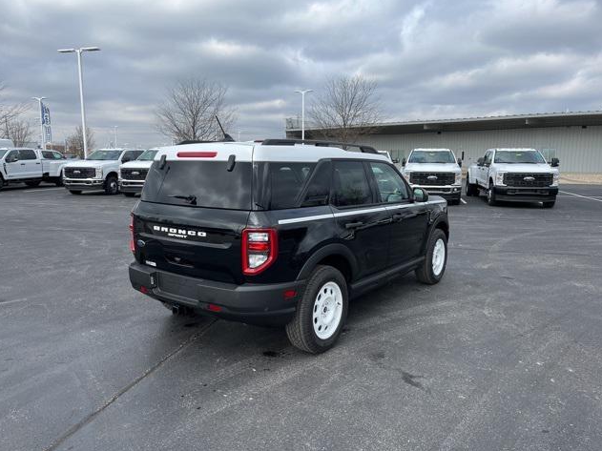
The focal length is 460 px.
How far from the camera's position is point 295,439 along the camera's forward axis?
282cm

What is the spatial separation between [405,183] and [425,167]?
10847 mm

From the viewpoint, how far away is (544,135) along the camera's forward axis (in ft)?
156

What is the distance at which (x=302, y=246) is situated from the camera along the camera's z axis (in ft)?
12.3

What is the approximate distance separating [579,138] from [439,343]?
51667mm

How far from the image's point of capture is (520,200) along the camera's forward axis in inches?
607

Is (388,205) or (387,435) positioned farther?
(388,205)

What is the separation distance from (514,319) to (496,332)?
0.48m

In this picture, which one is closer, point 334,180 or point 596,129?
point 334,180

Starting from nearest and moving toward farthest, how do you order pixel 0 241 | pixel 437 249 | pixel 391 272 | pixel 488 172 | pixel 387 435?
pixel 387 435
pixel 391 272
pixel 437 249
pixel 0 241
pixel 488 172

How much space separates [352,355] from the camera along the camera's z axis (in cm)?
402

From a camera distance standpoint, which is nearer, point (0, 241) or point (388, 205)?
point (388, 205)

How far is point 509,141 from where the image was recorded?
161 ft

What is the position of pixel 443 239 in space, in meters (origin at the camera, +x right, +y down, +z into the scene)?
(1.98, 0.20, 6.38)

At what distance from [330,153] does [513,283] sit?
3579 mm

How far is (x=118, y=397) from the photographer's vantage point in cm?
332

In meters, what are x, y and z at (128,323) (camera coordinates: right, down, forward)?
(-1.78, 1.01, 4.73)

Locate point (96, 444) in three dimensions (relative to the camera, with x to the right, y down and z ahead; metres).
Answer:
(-1.23, 1.32, 2.76)

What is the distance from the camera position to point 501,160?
16599 millimetres

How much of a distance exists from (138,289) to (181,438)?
5.75 feet

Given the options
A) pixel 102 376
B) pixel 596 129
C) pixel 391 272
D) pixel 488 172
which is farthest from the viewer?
pixel 596 129

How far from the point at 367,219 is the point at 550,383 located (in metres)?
2.05

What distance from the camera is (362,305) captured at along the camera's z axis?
210 inches
